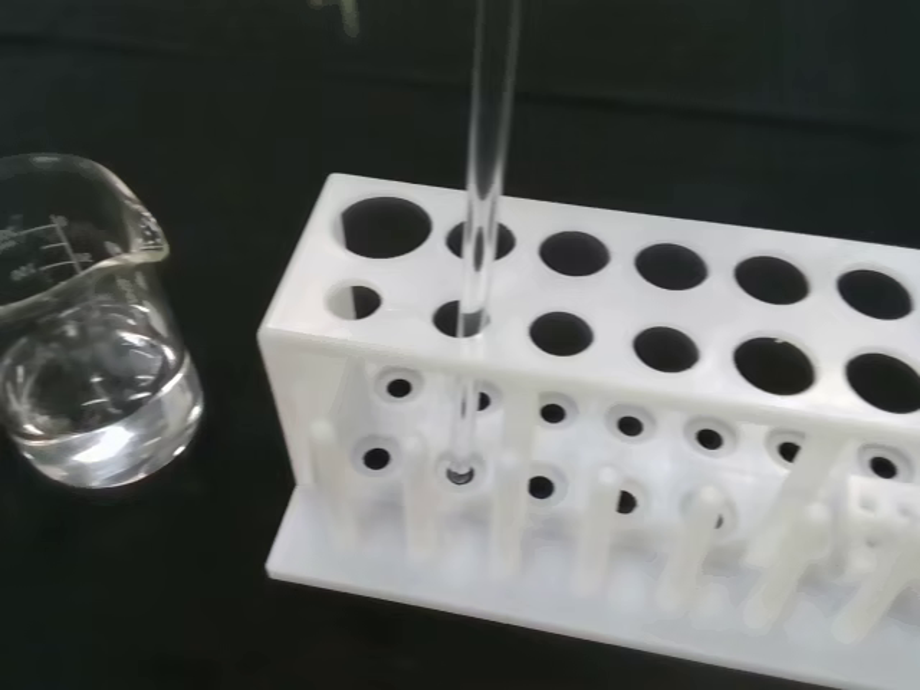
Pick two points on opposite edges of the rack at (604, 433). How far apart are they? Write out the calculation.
Actual size ≈ 13.2 cm
Opposite edges: (572, 635), (627, 213)
Size in the image = √((627 − 572)² + (635 − 213)²) = 426 px
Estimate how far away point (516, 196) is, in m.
0.412
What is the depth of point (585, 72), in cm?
47.5
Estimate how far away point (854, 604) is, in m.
0.260
